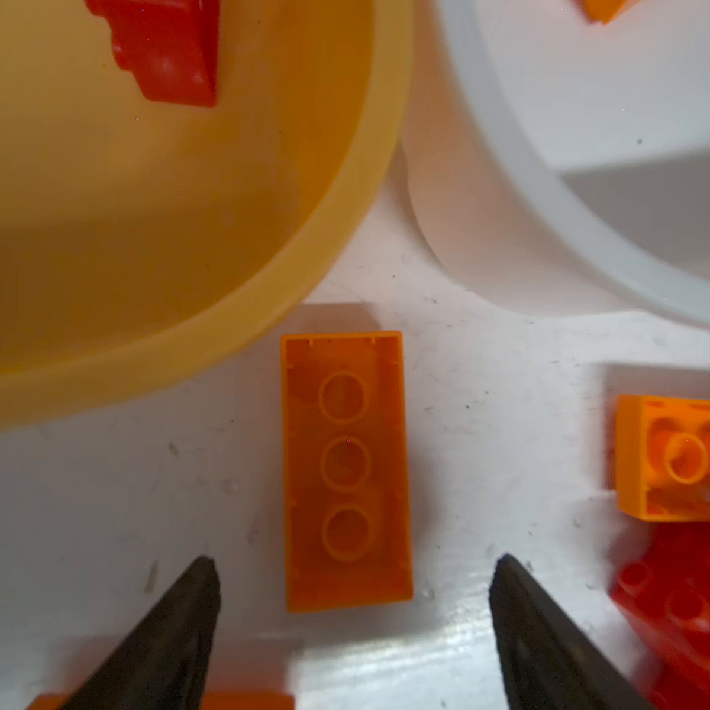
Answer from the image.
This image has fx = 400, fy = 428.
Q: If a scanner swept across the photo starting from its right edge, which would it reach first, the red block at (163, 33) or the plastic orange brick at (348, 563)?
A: The plastic orange brick
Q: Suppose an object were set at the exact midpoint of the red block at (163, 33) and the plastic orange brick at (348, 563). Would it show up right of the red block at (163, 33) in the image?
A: Yes
